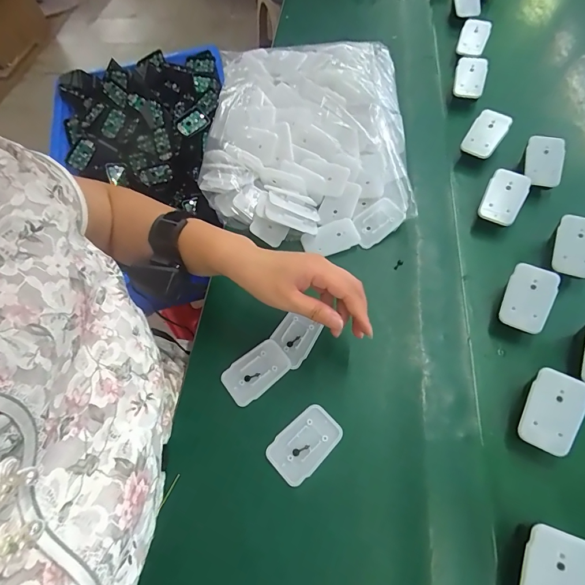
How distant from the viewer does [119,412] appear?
23.7cm

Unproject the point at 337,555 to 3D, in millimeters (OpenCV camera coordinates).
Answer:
(39, 232, 319)

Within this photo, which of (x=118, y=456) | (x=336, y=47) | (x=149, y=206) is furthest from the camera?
(x=336, y=47)

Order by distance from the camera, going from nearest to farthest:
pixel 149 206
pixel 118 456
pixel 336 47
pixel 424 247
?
pixel 118 456
pixel 149 206
pixel 424 247
pixel 336 47

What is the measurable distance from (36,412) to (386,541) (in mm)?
294

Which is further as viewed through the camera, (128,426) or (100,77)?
(100,77)

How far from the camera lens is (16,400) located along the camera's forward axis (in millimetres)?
170

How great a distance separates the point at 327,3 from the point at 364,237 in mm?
676

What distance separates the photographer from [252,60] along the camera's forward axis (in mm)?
533

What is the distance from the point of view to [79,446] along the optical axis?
0.693 ft

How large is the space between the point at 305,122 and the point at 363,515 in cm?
46.3

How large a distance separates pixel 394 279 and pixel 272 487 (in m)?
0.260

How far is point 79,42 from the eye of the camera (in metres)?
1.847

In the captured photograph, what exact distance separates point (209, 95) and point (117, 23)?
63.52 inches

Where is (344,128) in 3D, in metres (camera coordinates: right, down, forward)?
(0.066, -0.207, 0.459)

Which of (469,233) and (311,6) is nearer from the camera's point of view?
(469,233)

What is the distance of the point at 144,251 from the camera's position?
37.3 cm

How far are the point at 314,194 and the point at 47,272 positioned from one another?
1.106ft

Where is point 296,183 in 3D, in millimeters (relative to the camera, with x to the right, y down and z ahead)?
(6, -139, 463)

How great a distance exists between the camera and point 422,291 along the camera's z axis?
41.8 cm

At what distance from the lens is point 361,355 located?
0.392 metres

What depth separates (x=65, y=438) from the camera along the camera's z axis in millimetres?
208

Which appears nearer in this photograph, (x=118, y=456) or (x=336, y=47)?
(x=118, y=456)
